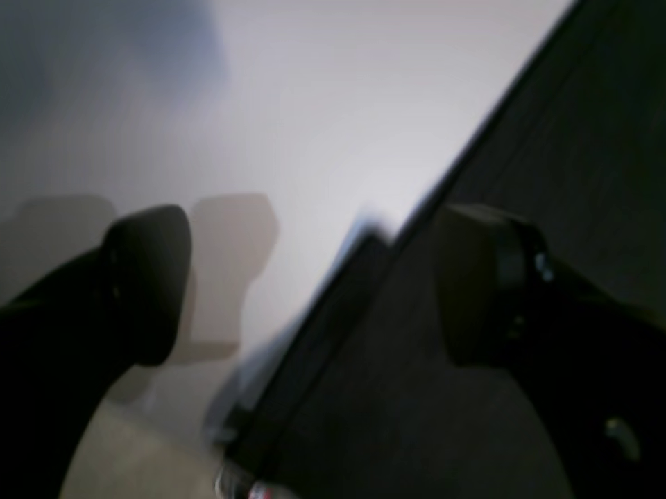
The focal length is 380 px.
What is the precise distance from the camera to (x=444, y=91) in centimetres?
19.9

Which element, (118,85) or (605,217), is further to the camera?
(605,217)

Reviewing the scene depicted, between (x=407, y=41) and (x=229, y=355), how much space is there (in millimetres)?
182

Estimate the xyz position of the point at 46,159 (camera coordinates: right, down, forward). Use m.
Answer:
(-0.126, -0.040, 0.160)

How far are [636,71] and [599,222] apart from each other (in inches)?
3.62

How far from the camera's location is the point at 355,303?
19.9 centimetres

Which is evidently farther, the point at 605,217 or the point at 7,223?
the point at 605,217

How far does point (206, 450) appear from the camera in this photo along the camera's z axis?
0.622 ft

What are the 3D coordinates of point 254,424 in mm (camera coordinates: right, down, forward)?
(-41, 91, 194)

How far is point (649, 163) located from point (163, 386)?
1.021ft

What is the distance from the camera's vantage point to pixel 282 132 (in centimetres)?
18.3

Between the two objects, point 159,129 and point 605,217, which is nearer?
point 159,129

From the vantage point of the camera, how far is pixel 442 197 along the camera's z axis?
0.670 feet

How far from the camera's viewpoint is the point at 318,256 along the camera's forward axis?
0.193 m

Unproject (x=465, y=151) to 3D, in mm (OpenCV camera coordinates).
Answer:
(71, -53, 205)

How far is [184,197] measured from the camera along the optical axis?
0.176m

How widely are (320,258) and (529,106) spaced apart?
14.4 centimetres

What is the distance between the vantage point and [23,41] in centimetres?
15.3

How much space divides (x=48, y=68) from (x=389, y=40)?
156 mm

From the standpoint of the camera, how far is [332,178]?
0.191m

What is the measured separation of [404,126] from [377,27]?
50 millimetres
